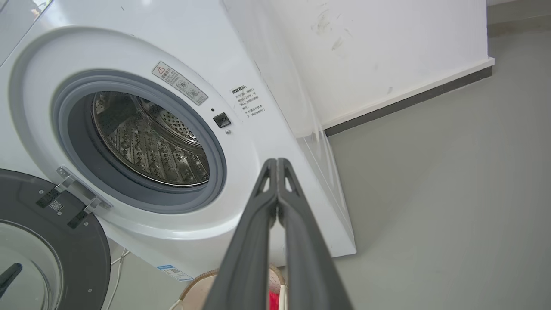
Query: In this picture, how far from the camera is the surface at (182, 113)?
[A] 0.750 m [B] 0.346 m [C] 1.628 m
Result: B
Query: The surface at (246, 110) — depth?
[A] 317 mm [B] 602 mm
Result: A
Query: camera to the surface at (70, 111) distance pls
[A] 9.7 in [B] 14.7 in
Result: B
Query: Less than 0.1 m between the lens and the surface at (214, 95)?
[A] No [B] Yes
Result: A
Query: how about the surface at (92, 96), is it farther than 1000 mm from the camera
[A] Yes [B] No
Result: B
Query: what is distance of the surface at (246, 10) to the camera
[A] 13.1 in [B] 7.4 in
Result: A
